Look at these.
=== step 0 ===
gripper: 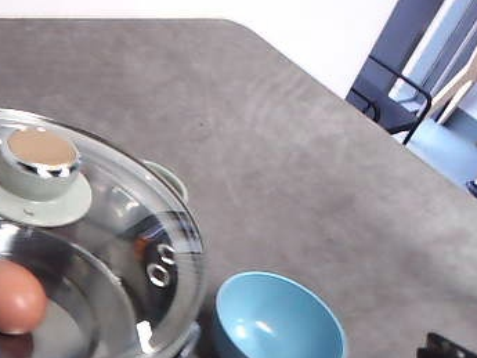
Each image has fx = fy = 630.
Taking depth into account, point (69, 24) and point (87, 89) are 0.189 m apart.
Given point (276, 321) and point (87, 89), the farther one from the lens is point (87, 89).
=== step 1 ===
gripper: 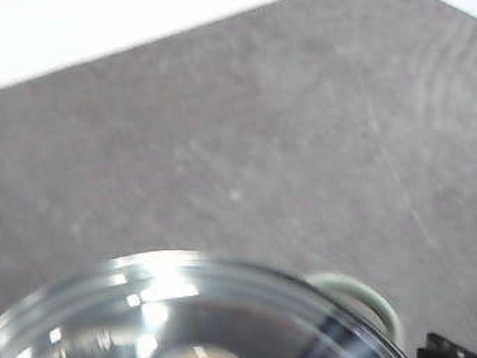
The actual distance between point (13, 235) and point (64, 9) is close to 0.294 m.
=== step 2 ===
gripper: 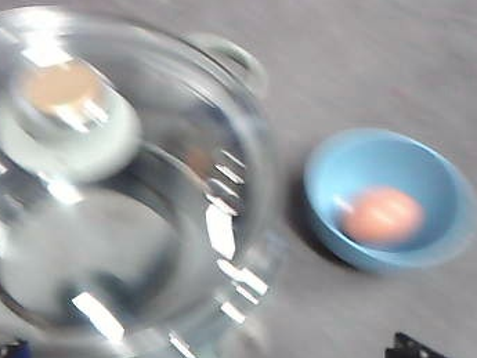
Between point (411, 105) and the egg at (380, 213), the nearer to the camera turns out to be the egg at (380, 213).
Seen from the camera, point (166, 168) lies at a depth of 0.463 m.
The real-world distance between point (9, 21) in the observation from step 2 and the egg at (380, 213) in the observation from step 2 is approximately 0.290 m.
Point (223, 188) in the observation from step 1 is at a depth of 0.614 m.
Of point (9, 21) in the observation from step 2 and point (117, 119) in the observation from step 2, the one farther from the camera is point (9, 21) in the observation from step 2.
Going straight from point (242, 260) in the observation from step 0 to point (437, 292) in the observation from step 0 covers 0.253 m.
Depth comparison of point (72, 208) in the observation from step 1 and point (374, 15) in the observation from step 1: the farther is point (374, 15) in the observation from step 1.
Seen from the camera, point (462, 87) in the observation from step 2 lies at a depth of 0.625 m.
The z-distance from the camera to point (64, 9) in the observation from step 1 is 0.707 m.
